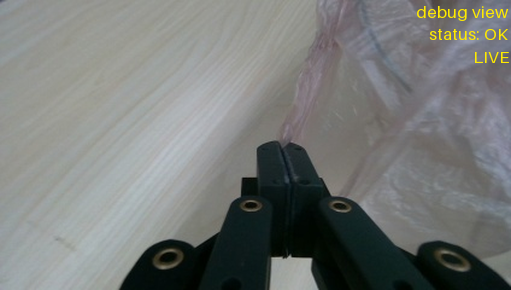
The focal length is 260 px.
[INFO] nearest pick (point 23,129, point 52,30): Point 23,129.
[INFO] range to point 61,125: 24.0 cm.
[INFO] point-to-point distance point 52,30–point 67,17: 2.7 cm.
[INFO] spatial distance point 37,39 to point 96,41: 6.3 cm.
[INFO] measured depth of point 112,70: 27.8 cm.
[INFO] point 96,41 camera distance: 29.7 cm.
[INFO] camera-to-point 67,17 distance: 31.3 cm.
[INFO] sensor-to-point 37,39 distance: 29.1 cm.
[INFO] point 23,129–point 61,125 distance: 3.0 cm.
